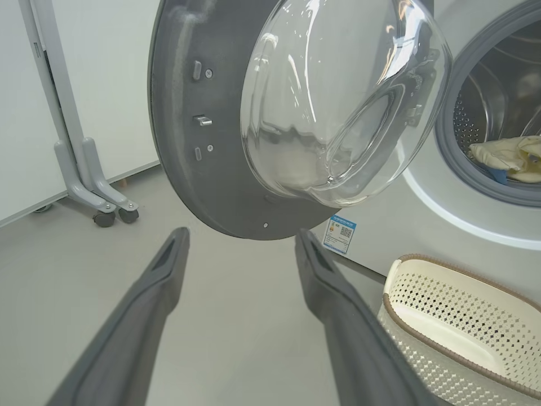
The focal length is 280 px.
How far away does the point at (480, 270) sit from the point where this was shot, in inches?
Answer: That's 22.8 inches.
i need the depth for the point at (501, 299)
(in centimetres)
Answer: Close to 56.4 centimetres.
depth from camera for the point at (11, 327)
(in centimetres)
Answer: Approximately 52.4 centimetres.
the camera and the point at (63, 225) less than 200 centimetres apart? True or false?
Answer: True.
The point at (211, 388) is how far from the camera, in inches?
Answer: 19.0 inches or so.
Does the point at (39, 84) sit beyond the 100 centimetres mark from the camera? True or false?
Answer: False.
